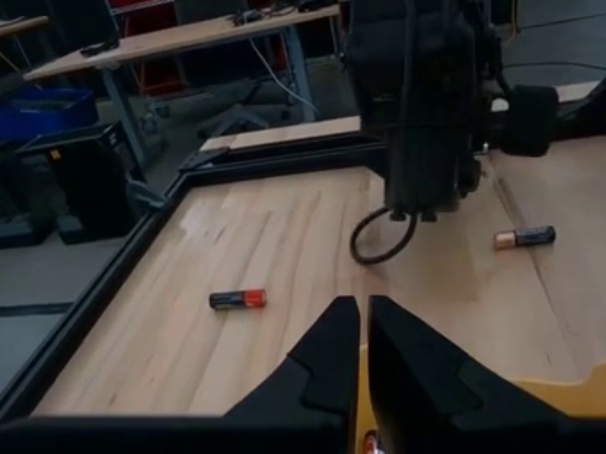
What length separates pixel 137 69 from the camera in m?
3.527

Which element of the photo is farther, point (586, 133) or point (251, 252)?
point (586, 133)

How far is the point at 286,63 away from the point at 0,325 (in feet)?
7.287

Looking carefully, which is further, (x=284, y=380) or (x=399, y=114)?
(x=399, y=114)

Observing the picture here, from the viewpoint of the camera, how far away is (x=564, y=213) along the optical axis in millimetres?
427

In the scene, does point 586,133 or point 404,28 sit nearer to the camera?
point 404,28

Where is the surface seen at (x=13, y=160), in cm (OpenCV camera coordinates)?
(-149.8, -34.3, 247.2)

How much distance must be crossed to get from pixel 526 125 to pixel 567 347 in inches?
8.17

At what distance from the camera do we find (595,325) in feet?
1.027

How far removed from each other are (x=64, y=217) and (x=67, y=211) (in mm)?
38

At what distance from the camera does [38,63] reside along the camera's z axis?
12.369 feet

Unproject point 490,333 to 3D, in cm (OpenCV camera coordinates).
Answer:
(13.2, 7.6, 32.8)

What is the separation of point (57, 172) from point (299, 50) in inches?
58.60

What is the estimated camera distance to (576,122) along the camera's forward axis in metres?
0.536

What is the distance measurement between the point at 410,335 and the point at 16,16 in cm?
460.2

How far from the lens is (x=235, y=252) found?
0.495 meters

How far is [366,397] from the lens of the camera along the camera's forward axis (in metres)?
0.277

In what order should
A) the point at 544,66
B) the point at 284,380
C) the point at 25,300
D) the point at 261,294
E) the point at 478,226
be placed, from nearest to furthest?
the point at 284,380 → the point at 261,294 → the point at 478,226 → the point at 25,300 → the point at 544,66

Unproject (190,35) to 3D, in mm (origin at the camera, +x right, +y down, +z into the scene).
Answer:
(-654, -1112, 2766)

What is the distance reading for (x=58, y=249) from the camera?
97.71 inches

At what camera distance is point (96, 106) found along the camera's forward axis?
3475 millimetres

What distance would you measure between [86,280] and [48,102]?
5.246ft

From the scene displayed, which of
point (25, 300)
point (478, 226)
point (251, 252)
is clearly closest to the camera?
point (478, 226)
